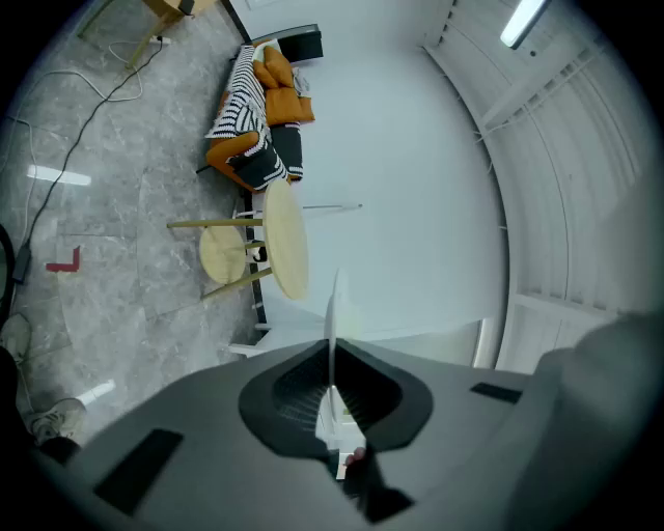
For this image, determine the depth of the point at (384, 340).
Around 129 cm

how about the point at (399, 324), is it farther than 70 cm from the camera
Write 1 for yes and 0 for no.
1

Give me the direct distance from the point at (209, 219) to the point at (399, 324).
Around 176 cm

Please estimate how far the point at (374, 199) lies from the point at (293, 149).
Around 87 cm

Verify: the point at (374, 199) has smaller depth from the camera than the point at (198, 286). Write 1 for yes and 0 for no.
0

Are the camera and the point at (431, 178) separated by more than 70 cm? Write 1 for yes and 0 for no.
1

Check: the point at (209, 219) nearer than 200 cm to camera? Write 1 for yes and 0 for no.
1

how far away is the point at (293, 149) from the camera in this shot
Around 122 cm

